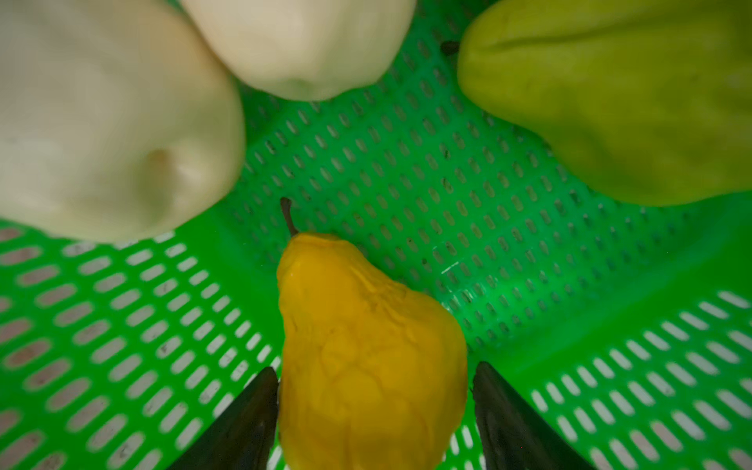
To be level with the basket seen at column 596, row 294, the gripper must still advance 34 millimeters.
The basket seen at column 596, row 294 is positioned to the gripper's right.
